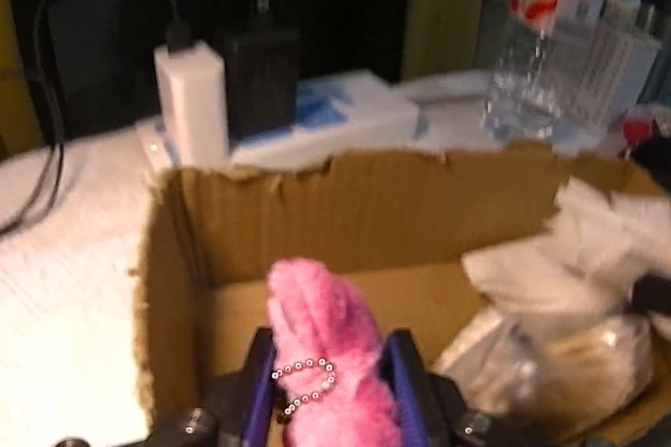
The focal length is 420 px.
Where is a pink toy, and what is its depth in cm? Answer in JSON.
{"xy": [341, 434], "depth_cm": 8.2}
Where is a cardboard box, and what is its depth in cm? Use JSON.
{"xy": [391, 220], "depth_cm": 18.8}
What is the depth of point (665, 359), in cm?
18.0
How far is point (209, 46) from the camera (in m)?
0.210
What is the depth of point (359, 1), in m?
0.866
